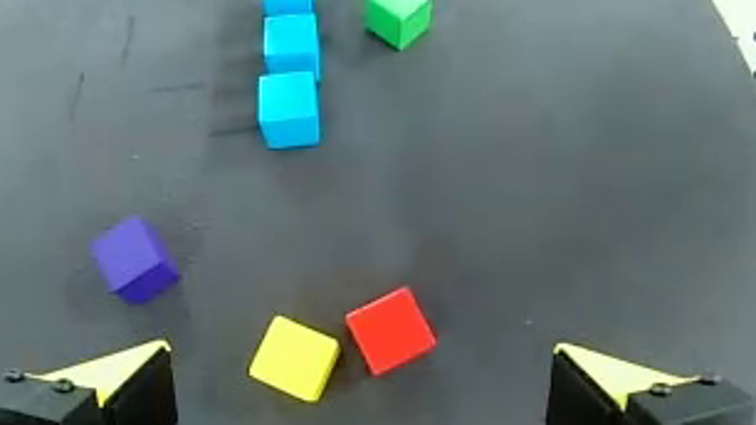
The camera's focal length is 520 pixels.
[request] Pushing the purple cube at (134, 263) from its left side in the image, would it travel toward the edge or the middle of the photo?
[reply] the middle
[request] Would moving the gripper rightward in the image take it from the small red cube at (394, 334) toward the purple cube at (134, 263)?
[reply] no
